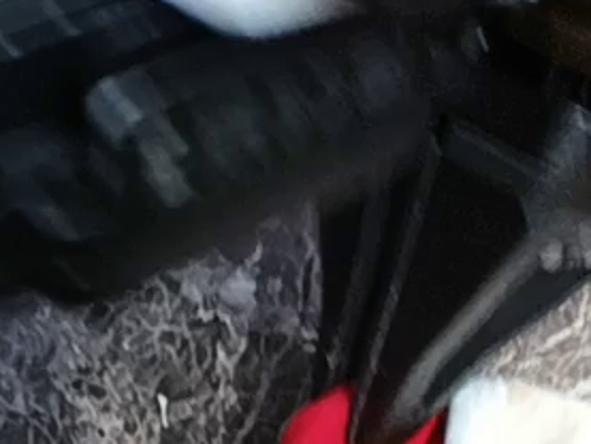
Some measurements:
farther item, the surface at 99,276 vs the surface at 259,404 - the surface at 259,404
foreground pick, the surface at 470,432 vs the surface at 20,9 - the surface at 20,9
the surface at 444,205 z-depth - 11 centimeters
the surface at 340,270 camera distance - 14 centimeters
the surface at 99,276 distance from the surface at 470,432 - 12 centimeters
